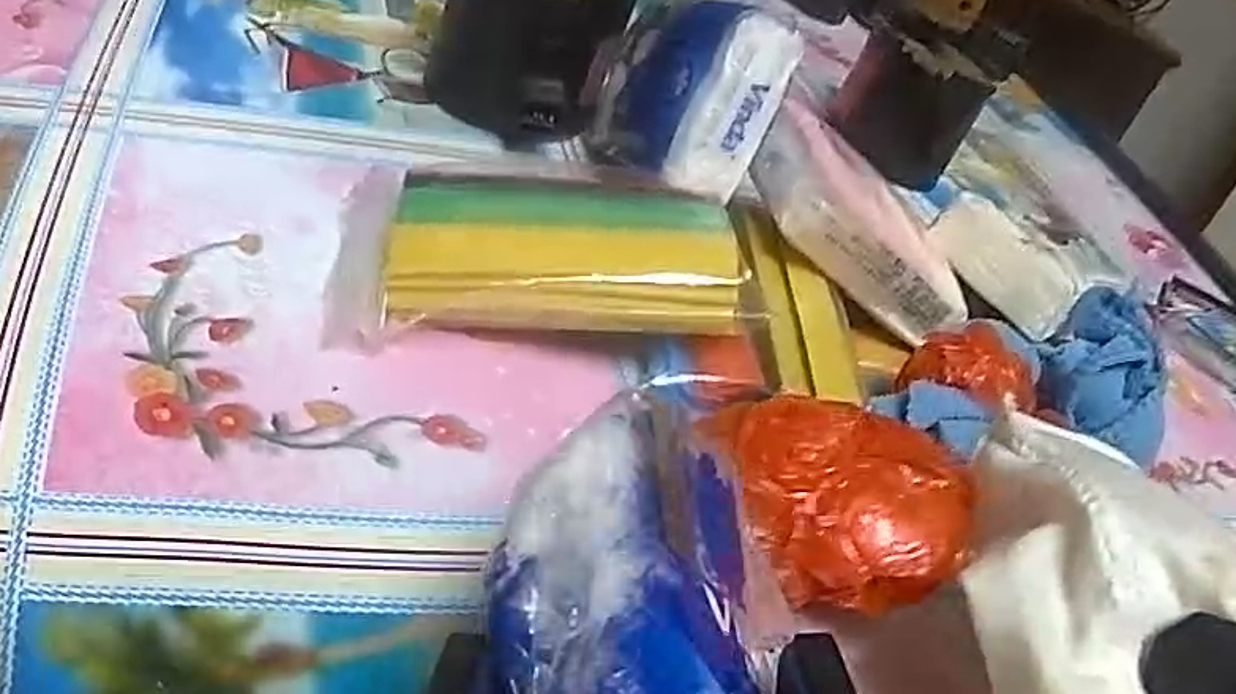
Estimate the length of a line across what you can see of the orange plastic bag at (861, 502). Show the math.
True size: about 4.4 cm
Opposite edges: (818, 399), (903, 604)
Apparent size = sqrt((903 - 818)^2 + (604 - 399)^2) = 222 px
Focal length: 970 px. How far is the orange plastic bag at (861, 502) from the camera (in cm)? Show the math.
Depth = focal length * true size / apparent size = 970 * 4.4 / 222 = 19.2 cm
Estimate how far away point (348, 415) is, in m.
0.20
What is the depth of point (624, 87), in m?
0.28
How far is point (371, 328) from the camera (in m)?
0.22
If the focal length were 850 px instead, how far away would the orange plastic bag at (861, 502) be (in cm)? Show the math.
Depth = focal length * true size / apparent size = 850 * 4.4 / 222 = 16.8 cm
